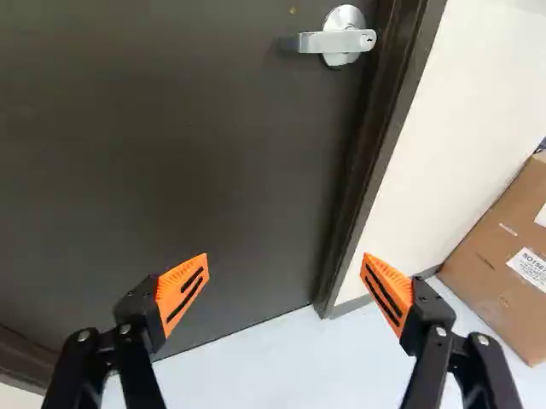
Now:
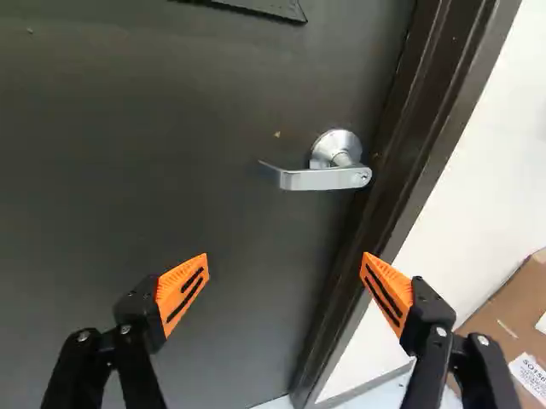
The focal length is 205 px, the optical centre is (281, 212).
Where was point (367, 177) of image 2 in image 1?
[372, 40]
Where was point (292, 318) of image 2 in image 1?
[311, 219]
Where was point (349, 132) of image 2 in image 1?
[353, 7]
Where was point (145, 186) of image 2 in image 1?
[188, 66]
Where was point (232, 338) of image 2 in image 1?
[263, 235]
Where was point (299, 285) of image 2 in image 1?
[317, 183]
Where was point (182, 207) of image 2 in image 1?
[217, 90]
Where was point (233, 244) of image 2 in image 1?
[260, 133]
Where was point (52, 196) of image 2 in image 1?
[119, 77]
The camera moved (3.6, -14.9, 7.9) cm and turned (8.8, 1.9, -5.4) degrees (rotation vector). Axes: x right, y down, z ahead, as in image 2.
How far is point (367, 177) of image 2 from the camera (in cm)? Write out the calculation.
Same point in image 1: (372, 40)
Lens distortion: small
Corrected for the turn = (372, 40) rotated by (-8.8, -1.9, 5.4) degrees = (368, 97)
Disparity in y = 97 - 177 = -80 px
Pixels from centre = 97 - 212 = -115 px
Depth = (focal length * move down - pixels from centre * move ahead) / disparity = (205 * (-14.9) - (-115) * 7.9) / (-80) = (-3054.5 - (-908.5)) / (-80) = -2146 / (-80) = 26.8 cm
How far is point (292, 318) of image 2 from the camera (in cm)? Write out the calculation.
Same point in image 1: (311, 219)
Lens distortion: small
Corrected for the turn = (311, 219) rotated by (-8.8, -1.9, 5.4) degrees = (302, 253)
Disparity in y = 253 - 318 = -65 px
Pixels from centre = 253 - 212 = 41 px
Depth = (focal length * move down - pixels from centre * move ahead) / disparity = (205 * (-14.9) - 41 * 7.9) / (-65) = (-3054.5 - 323.9) / (-65) = -3378.4 / (-65) = 52.0 cm
